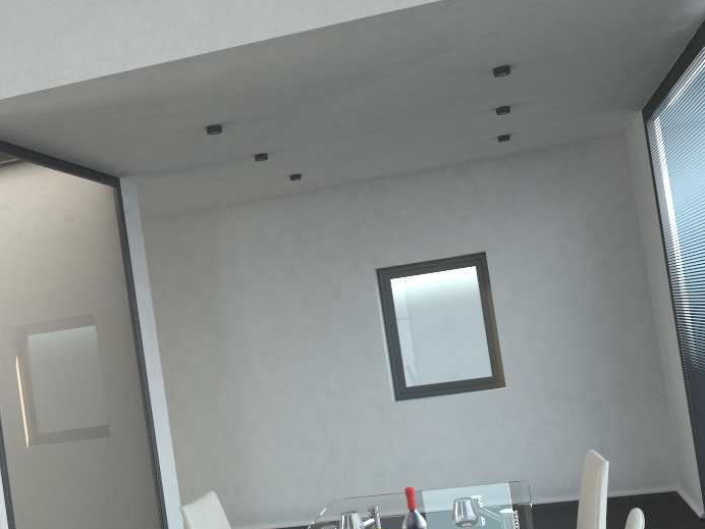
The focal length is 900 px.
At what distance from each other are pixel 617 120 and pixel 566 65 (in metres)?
1.91

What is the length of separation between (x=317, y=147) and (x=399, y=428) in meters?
2.64

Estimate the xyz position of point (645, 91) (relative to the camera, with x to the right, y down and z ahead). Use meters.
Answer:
(1.74, -1.03, 5.57)

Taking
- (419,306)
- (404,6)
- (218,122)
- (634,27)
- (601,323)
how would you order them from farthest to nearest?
1. (419,306)
2. (601,323)
3. (218,122)
4. (634,27)
5. (404,6)

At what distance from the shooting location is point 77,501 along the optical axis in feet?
14.6

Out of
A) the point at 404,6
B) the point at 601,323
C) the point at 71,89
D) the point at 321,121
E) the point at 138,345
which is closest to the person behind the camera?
the point at 404,6

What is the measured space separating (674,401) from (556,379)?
35.0 inches

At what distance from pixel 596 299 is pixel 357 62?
147 inches

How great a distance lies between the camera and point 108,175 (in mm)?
5485

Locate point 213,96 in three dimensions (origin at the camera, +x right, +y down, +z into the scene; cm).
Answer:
(-64, -77, 415)

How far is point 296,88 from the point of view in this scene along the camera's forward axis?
424 cm

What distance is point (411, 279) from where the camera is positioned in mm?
7488

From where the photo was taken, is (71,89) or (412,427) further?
(412,427)

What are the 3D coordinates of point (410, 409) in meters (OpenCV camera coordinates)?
(0.46, 1.16, 7.23)

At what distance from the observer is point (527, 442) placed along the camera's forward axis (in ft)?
23.2

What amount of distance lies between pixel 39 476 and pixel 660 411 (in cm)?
470

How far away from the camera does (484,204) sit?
283 inches

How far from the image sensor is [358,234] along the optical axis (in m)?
7.36

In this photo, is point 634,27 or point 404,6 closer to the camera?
point 404,6

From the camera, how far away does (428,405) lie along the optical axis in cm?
720

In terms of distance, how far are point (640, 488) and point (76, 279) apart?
451 centimetres

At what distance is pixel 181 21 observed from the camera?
3549 millimetres
